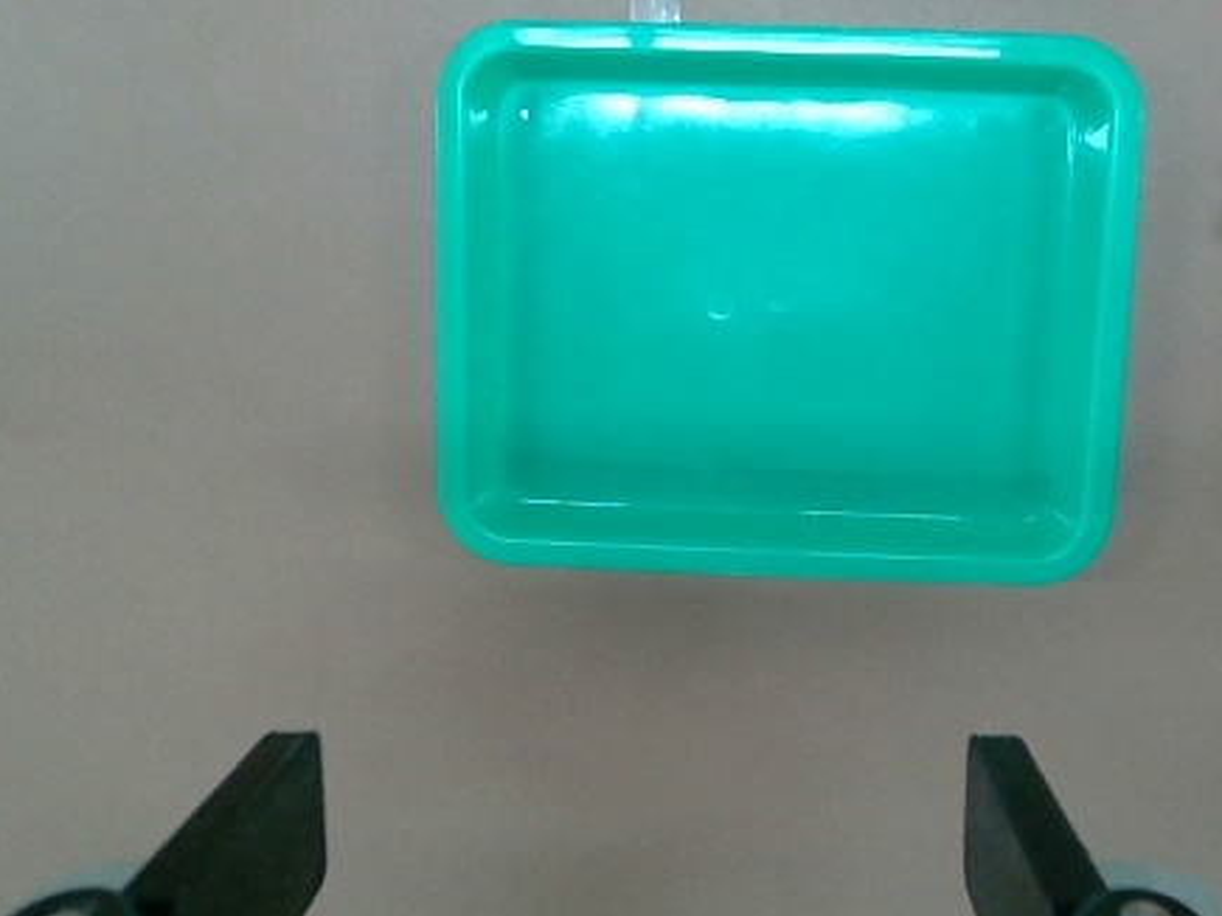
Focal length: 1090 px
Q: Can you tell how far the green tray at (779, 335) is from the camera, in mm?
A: approx. 552 mm
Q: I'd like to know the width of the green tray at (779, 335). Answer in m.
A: approx. 0.334 m
